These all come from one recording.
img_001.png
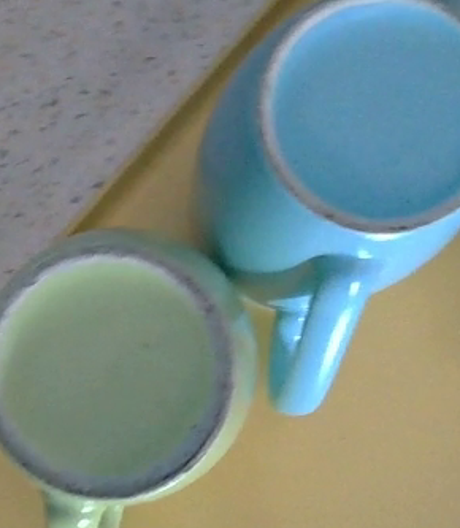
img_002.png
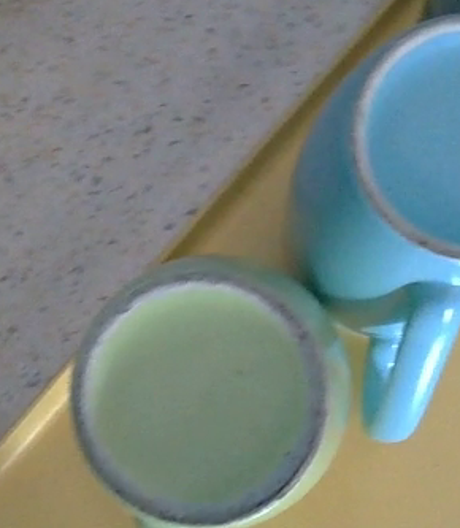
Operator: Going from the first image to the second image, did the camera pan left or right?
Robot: left
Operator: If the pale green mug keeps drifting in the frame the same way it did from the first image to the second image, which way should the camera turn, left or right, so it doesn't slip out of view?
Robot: right
